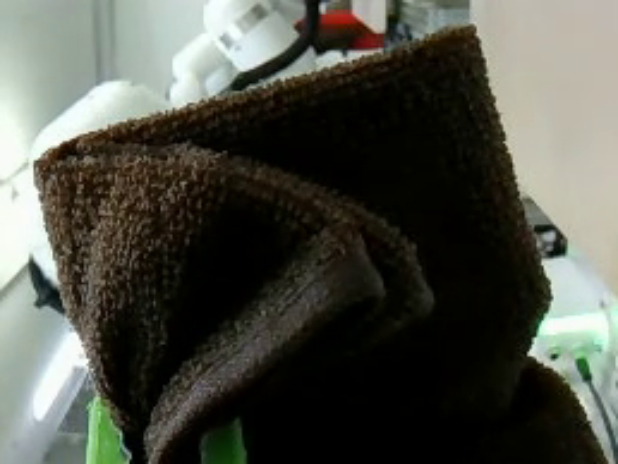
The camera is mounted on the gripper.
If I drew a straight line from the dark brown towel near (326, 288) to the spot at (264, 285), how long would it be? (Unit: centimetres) Best guess: 1.1 cm.
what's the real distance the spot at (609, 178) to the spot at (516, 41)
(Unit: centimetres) It comes to 31.9 cm.
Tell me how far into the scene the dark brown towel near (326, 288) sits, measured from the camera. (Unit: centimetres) Its depth is about 11.7 cm.
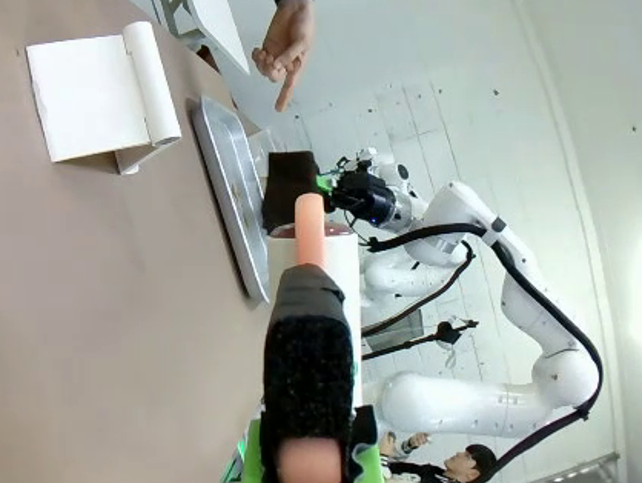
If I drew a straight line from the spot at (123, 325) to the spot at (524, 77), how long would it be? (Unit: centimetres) Best guess: 433.8 cm.
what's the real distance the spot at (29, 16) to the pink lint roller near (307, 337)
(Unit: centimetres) It comes to 47.5 cm.
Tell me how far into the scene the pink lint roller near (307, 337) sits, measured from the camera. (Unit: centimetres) Its depth is about 10.4 cm.
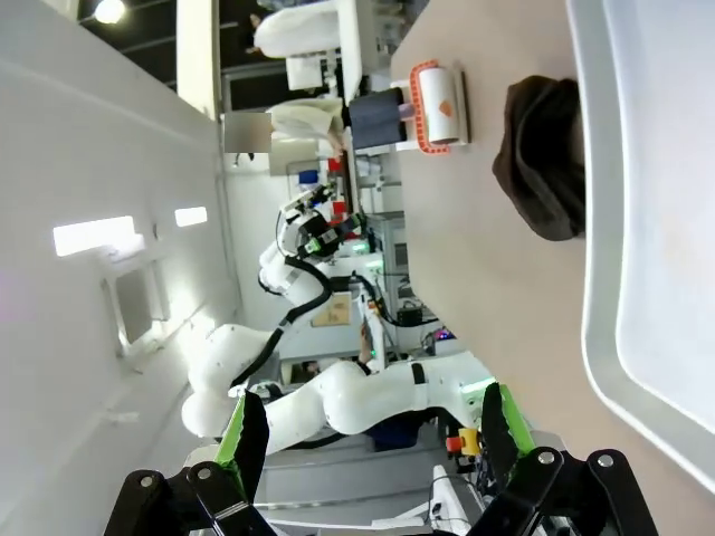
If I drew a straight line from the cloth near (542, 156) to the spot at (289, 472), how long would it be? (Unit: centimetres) Best guess: 408.1 cm.
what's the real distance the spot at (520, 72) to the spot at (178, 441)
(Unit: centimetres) It comes to 368.6 cm.
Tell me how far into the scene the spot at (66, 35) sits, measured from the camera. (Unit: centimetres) Its depth is about 182.0 cm.
